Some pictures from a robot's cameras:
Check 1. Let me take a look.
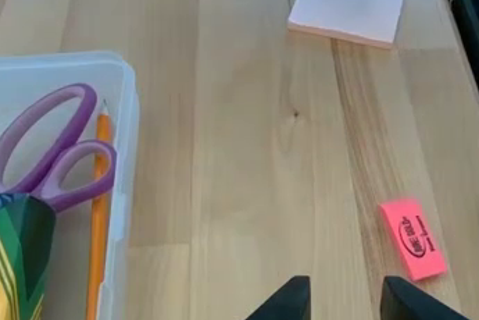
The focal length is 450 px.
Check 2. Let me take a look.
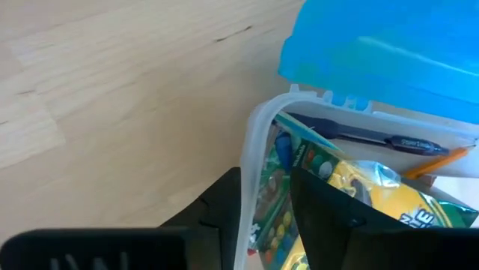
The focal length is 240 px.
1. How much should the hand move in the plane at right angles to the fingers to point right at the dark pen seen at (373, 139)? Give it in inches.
2.8 to the right and 0.2 up
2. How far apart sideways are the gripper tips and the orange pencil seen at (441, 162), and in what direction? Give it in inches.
5.0 to the right
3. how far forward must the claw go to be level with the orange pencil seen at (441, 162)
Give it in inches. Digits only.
2.1
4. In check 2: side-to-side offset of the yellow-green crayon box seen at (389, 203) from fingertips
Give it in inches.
2.3 to the right
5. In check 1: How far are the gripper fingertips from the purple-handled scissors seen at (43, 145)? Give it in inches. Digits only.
9.3
